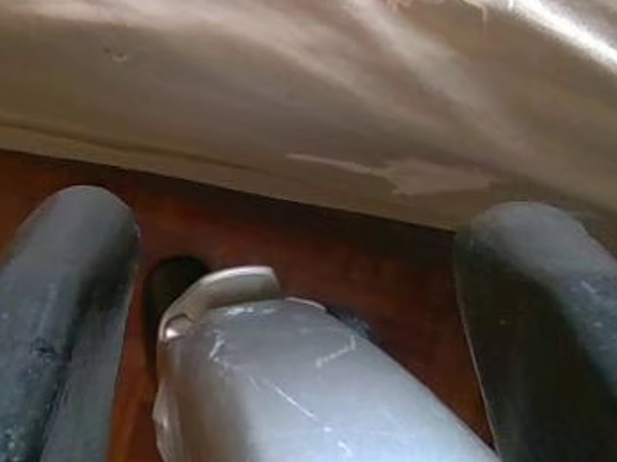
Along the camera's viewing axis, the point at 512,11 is 267 millimeters out.
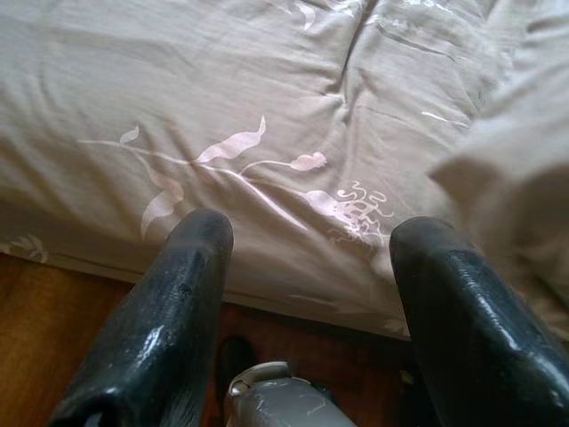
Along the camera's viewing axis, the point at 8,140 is 300 millimeters out.
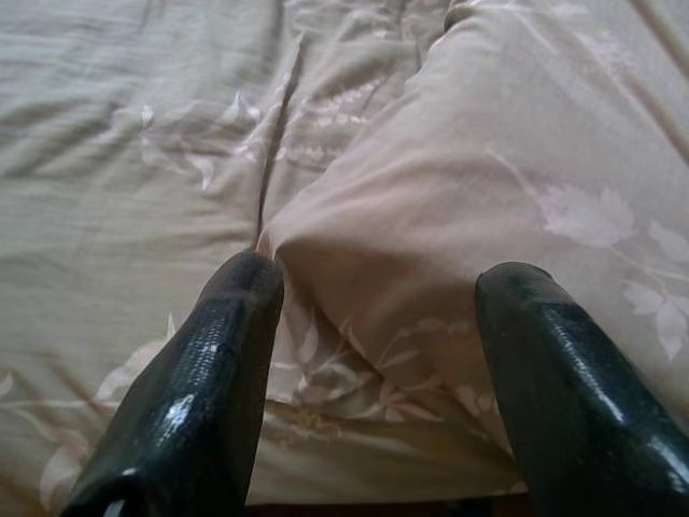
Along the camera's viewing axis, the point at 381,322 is 285 millimeters out.
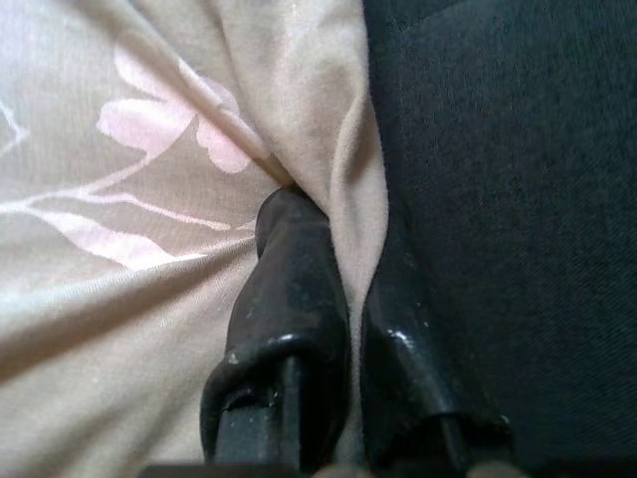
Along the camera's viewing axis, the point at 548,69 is 164 millimeters out.
